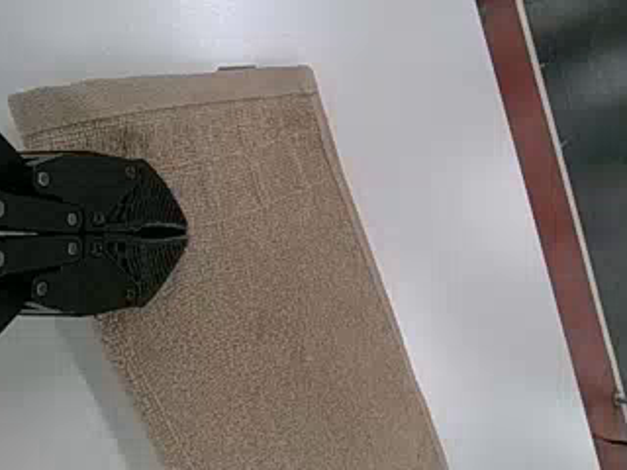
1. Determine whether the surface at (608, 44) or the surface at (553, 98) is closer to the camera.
the surface at (553, 98)
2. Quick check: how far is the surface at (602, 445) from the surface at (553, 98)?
~211 cm
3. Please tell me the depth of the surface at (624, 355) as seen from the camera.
~290 cm
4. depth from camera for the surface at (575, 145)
~266 cm
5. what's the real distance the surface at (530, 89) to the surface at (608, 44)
~163 cm
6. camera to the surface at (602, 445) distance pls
~255 cm
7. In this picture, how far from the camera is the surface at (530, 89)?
~230 cm
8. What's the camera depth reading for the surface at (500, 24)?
~215 cm
